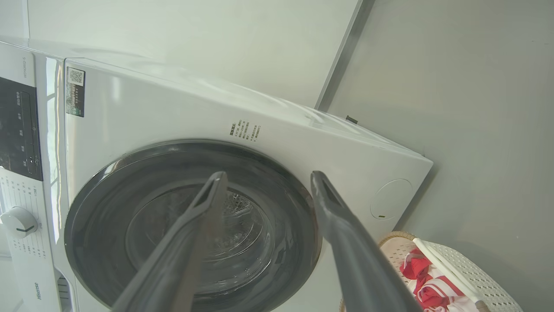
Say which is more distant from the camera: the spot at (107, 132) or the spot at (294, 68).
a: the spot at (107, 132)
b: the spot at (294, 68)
b

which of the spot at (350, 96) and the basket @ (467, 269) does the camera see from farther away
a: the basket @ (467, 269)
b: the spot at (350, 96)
b

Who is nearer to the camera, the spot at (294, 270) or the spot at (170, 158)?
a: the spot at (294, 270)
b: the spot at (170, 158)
b

